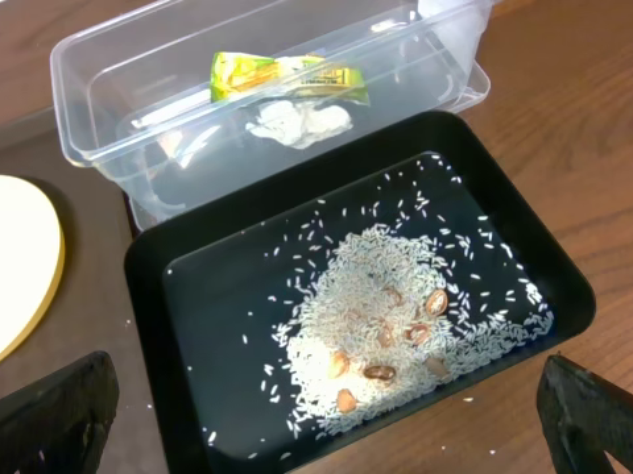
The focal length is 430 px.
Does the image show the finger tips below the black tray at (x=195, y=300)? yes
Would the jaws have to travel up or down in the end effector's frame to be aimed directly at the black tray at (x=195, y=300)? down
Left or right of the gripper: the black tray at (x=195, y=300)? left
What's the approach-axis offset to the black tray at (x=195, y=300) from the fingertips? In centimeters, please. 19.8 cm
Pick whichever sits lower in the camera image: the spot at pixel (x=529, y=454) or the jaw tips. the spot at pixel (x=529, y=454)
